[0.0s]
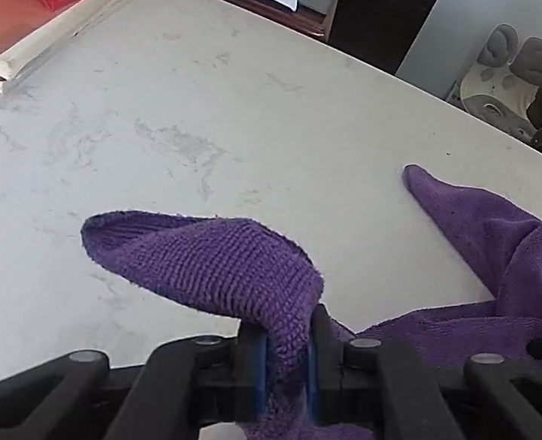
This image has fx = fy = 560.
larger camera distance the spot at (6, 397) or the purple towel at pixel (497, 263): the purple towel at pixel (497, 263)
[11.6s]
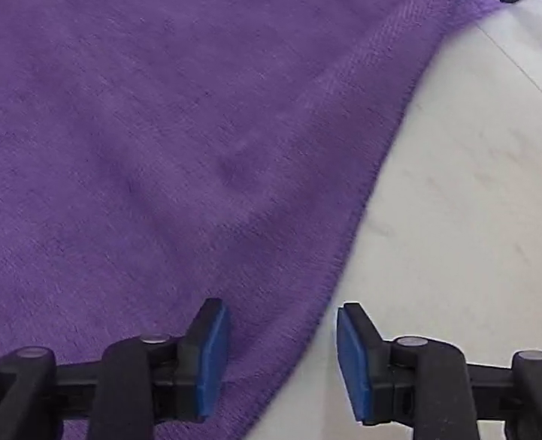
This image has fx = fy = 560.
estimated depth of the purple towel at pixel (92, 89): 0.189 m
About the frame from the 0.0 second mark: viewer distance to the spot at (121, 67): 0.484 m
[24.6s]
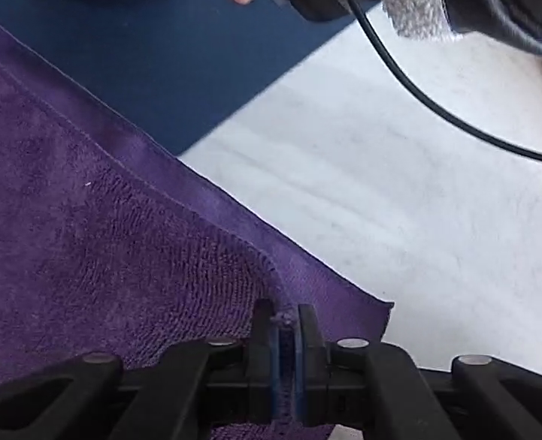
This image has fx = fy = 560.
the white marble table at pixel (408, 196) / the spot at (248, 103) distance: 0.108 m
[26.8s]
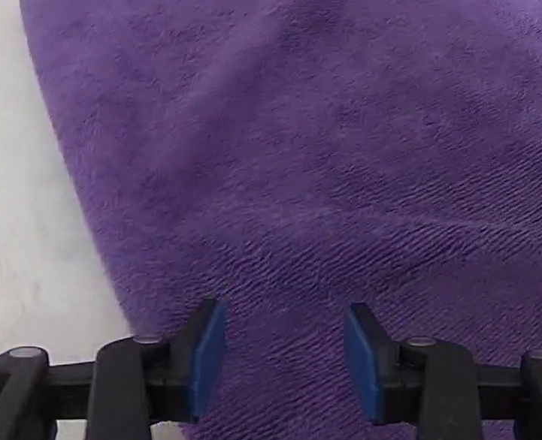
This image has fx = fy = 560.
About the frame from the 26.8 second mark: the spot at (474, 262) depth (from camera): 0.191 m
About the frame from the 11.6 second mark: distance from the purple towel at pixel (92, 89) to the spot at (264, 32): 0.071 m
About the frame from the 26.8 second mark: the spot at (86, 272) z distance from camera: 0.178 m
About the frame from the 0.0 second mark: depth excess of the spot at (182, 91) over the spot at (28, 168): 0.118 m
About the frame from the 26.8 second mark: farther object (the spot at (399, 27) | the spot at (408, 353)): the spot at (399, 27)
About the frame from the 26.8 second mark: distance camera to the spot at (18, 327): 0.166 m
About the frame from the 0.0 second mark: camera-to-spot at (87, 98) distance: 0.442 m
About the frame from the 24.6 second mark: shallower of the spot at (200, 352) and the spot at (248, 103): the spot at (200, 352)
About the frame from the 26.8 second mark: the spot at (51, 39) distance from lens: 0.225 m
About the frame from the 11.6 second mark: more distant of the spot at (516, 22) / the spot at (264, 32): the spot at (516, 22)
